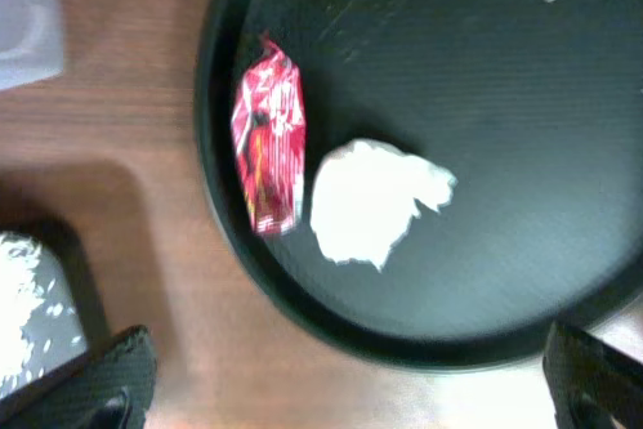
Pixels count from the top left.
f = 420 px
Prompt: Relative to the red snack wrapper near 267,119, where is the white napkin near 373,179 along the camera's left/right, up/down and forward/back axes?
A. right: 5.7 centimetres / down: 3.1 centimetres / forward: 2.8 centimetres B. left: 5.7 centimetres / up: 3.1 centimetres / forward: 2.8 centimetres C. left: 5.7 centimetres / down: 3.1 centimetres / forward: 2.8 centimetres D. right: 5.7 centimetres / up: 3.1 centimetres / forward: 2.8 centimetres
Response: A

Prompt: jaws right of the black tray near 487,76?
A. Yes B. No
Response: B

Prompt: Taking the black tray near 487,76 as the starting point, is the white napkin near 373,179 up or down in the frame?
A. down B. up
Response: A

